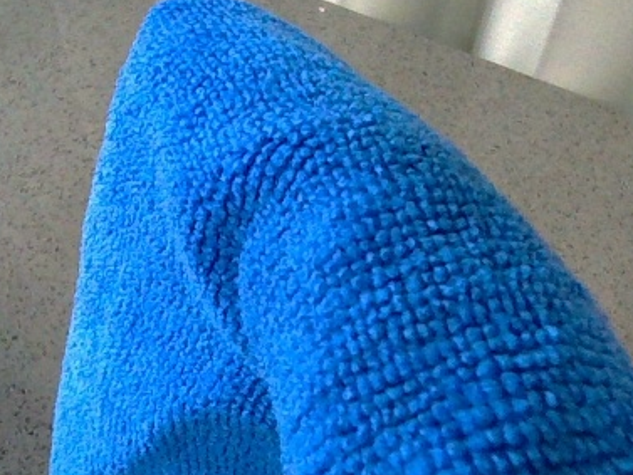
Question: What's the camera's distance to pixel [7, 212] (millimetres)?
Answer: 379 mm

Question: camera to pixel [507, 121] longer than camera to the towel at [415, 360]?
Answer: yes

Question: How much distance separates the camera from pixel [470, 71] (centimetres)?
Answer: 48.6 cm

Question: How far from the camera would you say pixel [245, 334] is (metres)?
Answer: 0.076 m

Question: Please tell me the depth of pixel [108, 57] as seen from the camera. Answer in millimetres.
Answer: 474 mm

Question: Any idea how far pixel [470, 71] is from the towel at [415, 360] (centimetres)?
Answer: 45.5 cm

